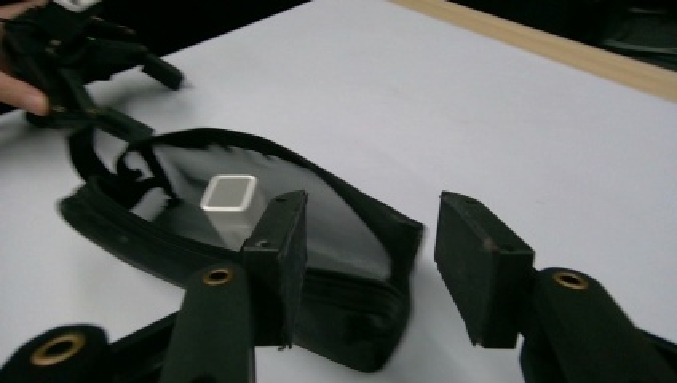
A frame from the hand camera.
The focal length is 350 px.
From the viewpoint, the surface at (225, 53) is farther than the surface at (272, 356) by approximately 240 mm.
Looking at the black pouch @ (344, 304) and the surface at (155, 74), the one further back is the surface at (155, 74).
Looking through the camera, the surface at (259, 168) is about 204 mm away.
